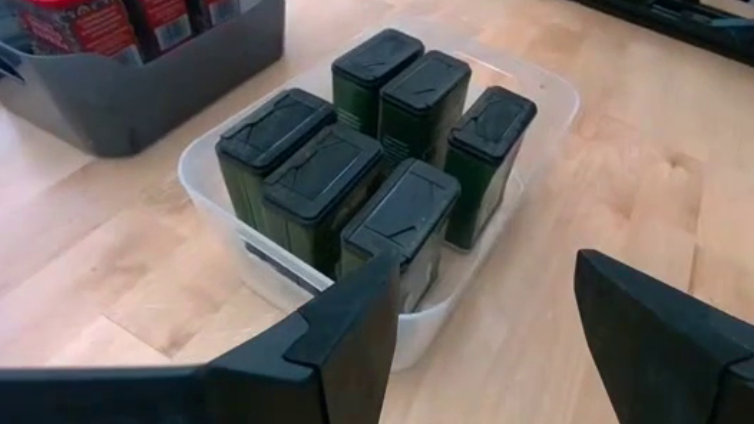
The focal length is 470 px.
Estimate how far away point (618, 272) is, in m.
0.088
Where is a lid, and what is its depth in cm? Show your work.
Pixel: (489, 128)
Edge pixels: (471, 107), (515, 141)
Span in the image = sqrt((515 - 471)**2 + (141 - 107)**2) = 56 px
Actual span ~ 3.0 cm
Depth = focal length * actual span / span in the image = 470 * 3.0 / 56 = 25.2 cm
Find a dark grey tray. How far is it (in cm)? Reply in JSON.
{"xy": [108, 105], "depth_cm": 27.2}
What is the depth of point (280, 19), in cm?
37.2
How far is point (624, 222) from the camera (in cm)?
32.6
